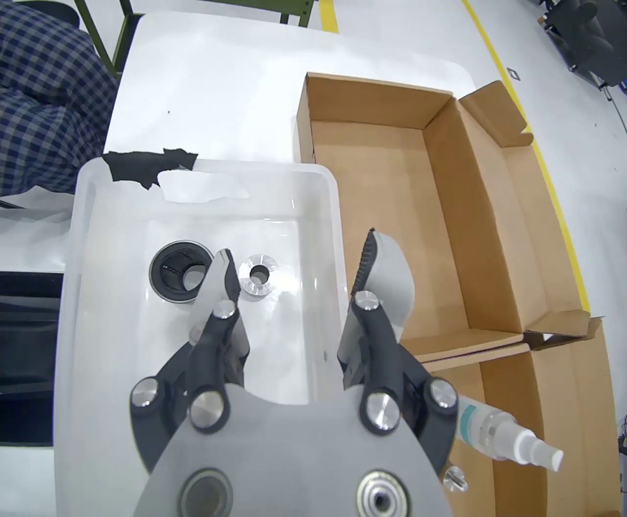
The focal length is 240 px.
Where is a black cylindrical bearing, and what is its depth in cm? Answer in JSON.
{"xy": [177, 277], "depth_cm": 22.7}
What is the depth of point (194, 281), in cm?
25.1
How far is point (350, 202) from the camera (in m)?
0.310
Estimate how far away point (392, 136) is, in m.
0.351
